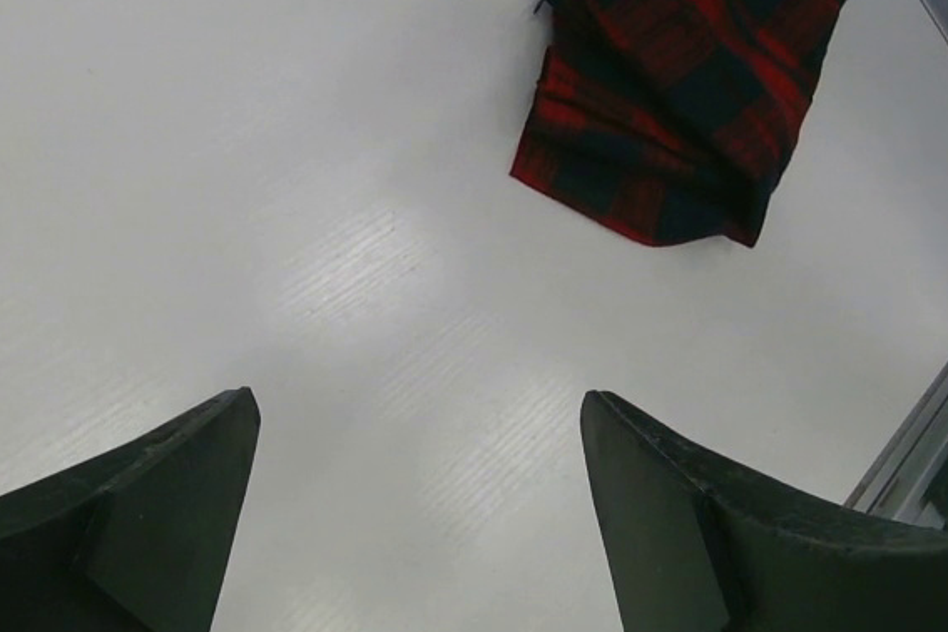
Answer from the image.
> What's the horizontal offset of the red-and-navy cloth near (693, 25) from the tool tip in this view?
Something like 15.2 centimeters to the right.
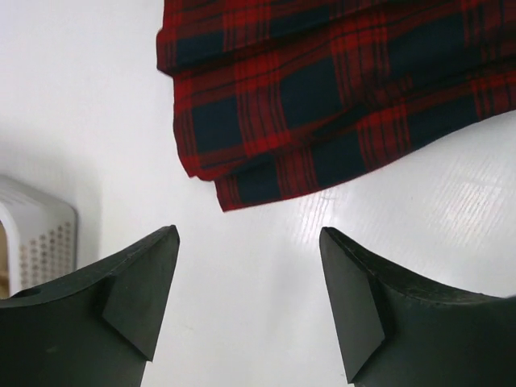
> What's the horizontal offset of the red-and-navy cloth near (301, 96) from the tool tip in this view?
Something like 3.9 centimeters to the right.
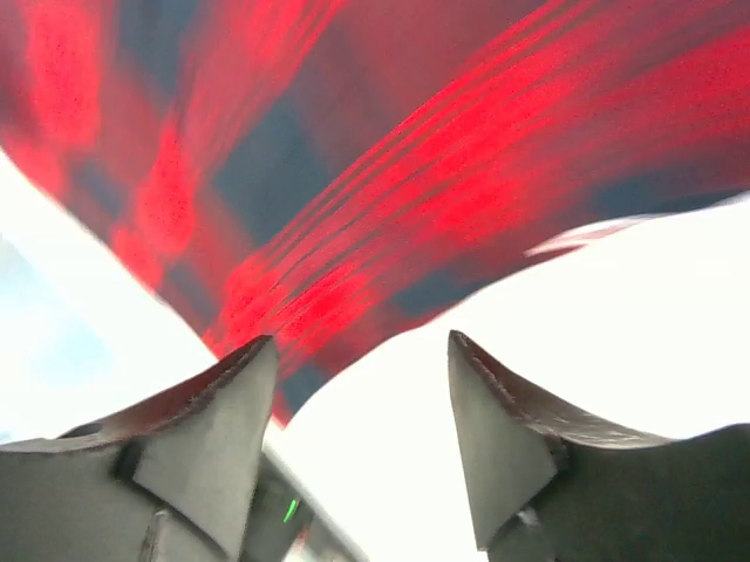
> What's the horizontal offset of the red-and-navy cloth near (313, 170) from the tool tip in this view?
Something like 2.2 centimeters to the left.
